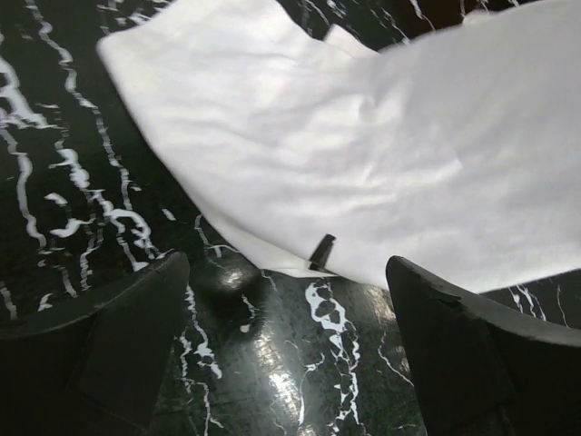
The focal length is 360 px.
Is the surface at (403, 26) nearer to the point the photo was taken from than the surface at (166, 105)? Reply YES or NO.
NO
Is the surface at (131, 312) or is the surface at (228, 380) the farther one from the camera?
the surface at (228, 380)
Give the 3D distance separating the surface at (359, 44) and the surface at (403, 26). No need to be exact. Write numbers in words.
six centimetres
